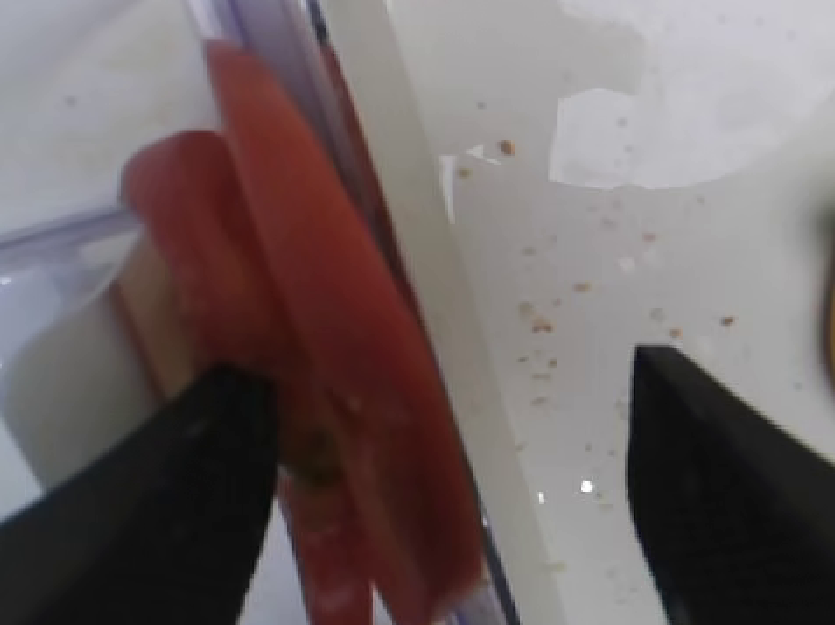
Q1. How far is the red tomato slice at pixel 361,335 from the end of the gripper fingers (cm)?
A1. It measures 2.7 centimetres.

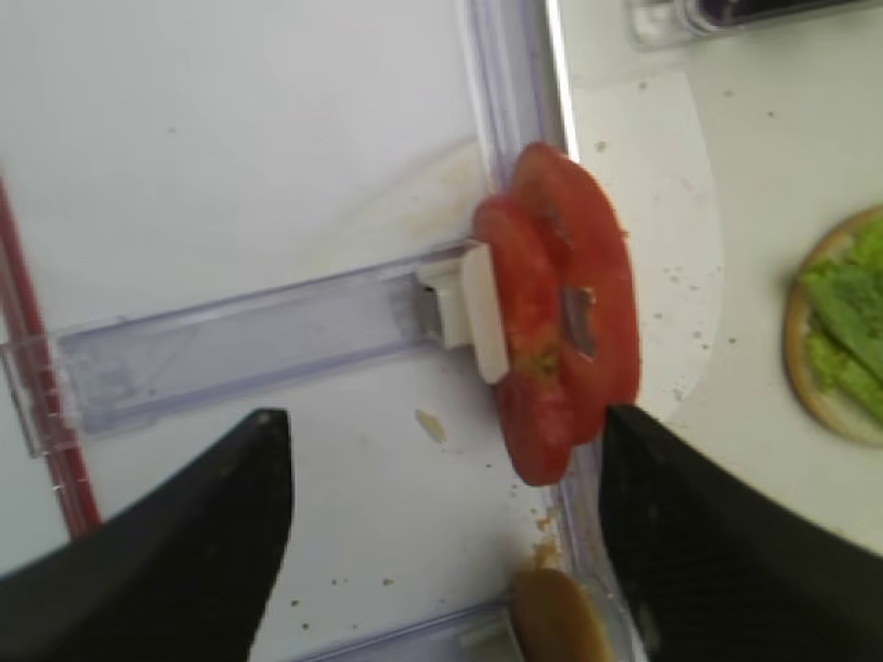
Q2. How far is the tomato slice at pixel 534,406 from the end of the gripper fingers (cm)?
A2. It measures 8.0 centimetres.

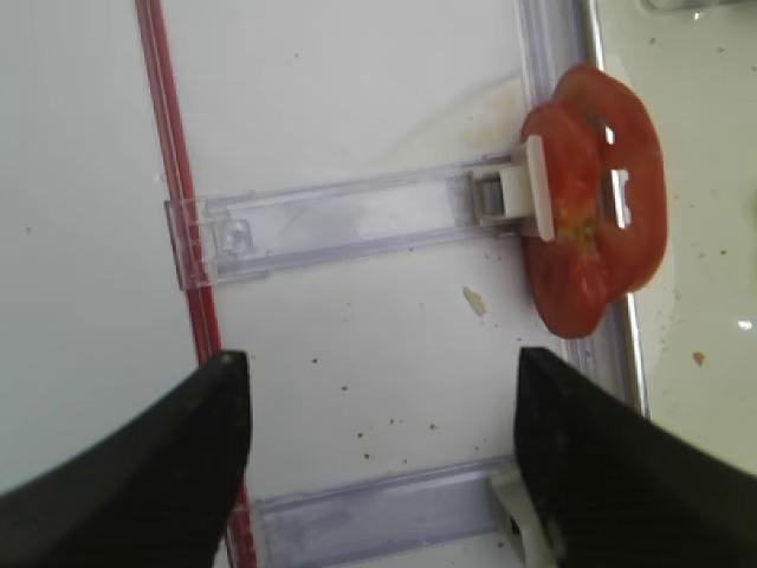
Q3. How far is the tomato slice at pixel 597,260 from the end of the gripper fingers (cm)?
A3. It measures 12.6 centimetres.

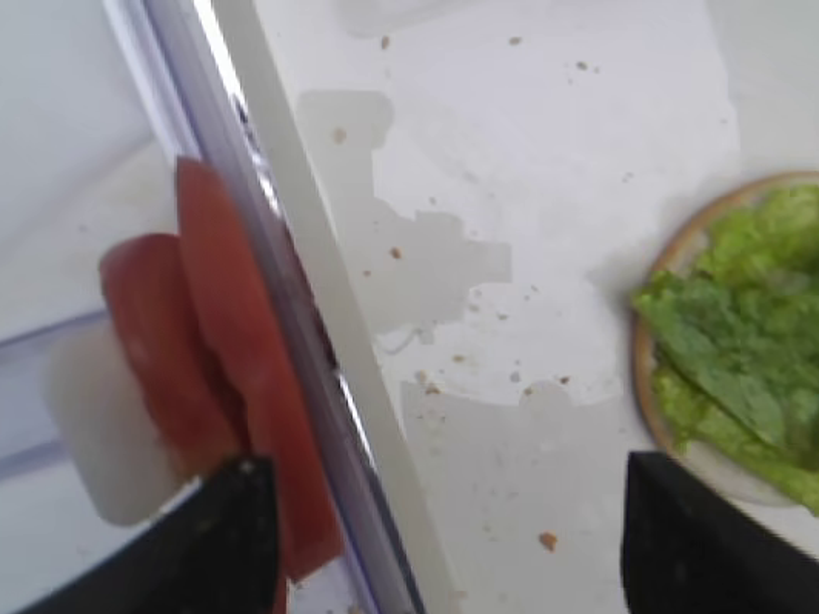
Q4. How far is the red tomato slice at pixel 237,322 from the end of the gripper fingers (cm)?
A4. It measures 5.1 centimetres.

